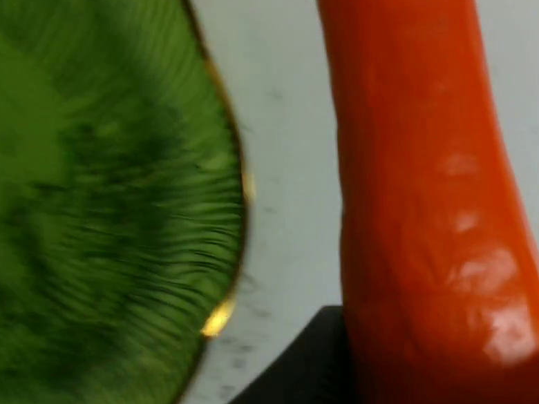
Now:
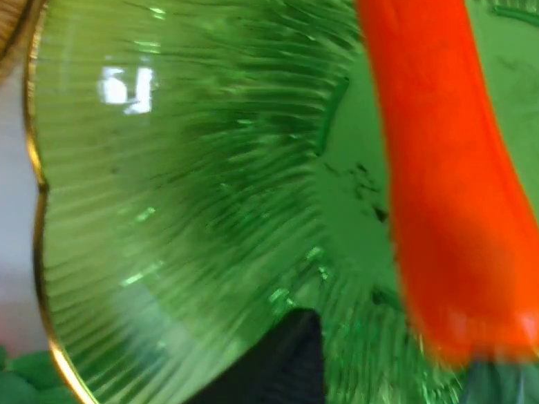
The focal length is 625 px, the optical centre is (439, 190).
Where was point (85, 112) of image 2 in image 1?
out of view
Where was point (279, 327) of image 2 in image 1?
on the gripper
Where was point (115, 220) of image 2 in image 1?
out of view
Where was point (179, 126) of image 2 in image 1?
out of view
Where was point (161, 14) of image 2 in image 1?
out of view
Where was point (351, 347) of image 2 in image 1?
out of view
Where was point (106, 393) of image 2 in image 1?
out of view
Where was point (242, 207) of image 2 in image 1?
out of view
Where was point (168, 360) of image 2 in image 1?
out of view
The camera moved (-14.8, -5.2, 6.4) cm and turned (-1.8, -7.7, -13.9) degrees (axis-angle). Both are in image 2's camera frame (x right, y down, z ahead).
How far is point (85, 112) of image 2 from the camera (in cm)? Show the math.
Same point in image 1: out of view, so can't triangulate
Estimated depth ~ 17.8 cm
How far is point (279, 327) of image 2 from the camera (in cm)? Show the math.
Same point in image 1: it moves with the camera, so can't triangulate
Estimated depth ~ 10.6 cm
